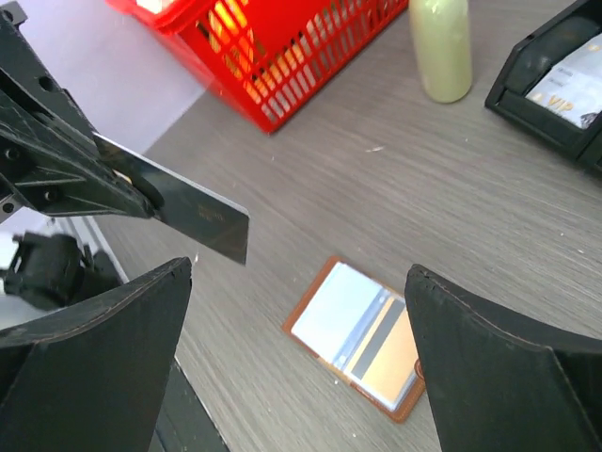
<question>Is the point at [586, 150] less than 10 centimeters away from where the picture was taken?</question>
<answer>no</answer>
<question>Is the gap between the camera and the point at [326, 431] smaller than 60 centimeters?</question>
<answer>yes</answer>
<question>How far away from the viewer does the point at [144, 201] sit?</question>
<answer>about 19.3 centimeters</answer>
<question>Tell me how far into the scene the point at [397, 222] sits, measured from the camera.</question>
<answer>about 42.3 centimeters</answer>
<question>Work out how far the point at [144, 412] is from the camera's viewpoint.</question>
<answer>about 10.8 centimeters</answer>
